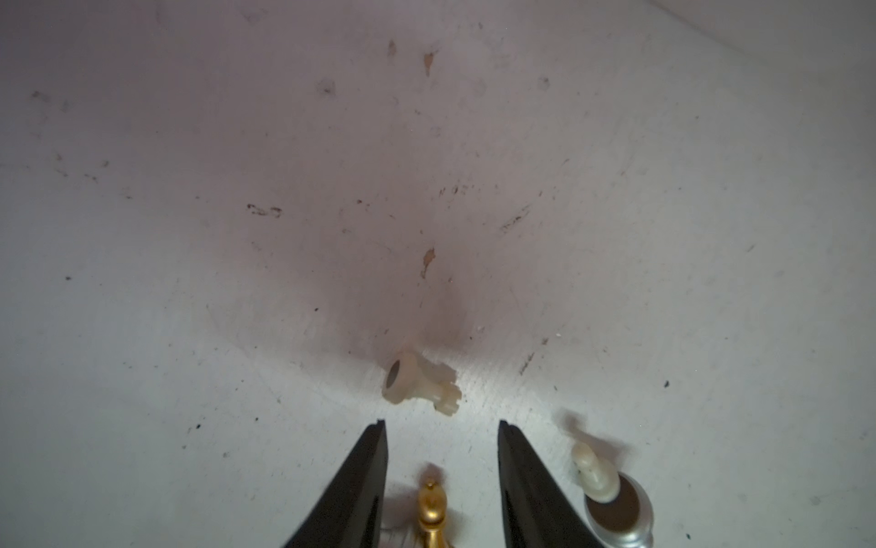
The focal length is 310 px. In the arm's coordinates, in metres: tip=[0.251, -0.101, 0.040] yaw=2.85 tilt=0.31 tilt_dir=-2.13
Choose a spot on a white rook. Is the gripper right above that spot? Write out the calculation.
White rook: at (419, 383)
Where the gripper would land: (434, 398)
Error right in the image ≈ -0.005 m
Error up in the image ≈ 0.008 m
Image right, in the arm's axes = (cos(yaw), sin(yaw)) = (cos(2.85), sin(2.85)) = (-0.958, 0.287)
Image up, in the arm's axes = (-sin(yaw), cos(yaw)) = (-0.287, -0.958)
Move = error right × image right + error up × image up = -0.005 × (-0.958, 0.287) + 0.008 × (-0.287, -0.958) = (0.002, -0.009) m
New position = tip + move = (0.251, -0.101) + (0.002, -0.009) = (0.253, -0.110) m
Length of the move = √(0.002² + (-0.009)²) = 0.009 m
Lined up (within 0.02 m)? 0.009 < 0.02, so yes
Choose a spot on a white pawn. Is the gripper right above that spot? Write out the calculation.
White pawn: at (592, 473)
Where the gripper would land: (434, 398)
Error right in the image ≈ 0.065 m
Error up in the image ≈ -0.032 m
Image right, in the arm's axes = (cos(yaw), sin(yaw)) = (cos(2.85), sin(2.85)) = (-0.958, 0.287)
Image up, in the arm's axes = (-sin(yaw), cos(yaw)) = (-0.287, -0.958)
Move = error right × image right + error up × image up = 0.065 × (-0.958, 0.287) + (-0.032) × (-0.287, -0.958) = (-0.053, 0.049) m
New position = tip + move = (0.251, -0.101) + (-0.053, 0.049) = (0.198, -0.052) m
Length of the move = √((-0.053)² + 0.049²) = 0.072 m
Lined up (within 0.02 m)? 0.072 ≥ 0.02, so no
